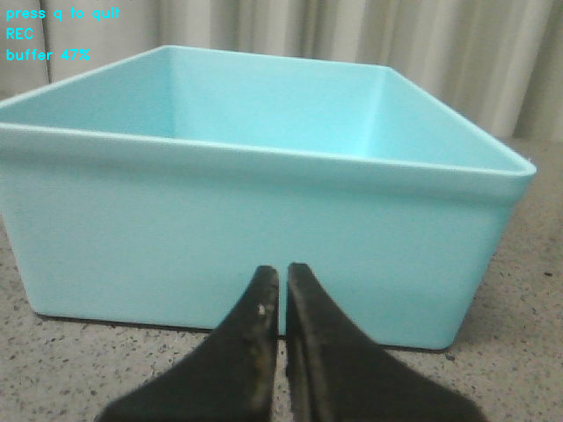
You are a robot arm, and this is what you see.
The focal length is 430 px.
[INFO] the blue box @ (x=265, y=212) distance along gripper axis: 8 cm
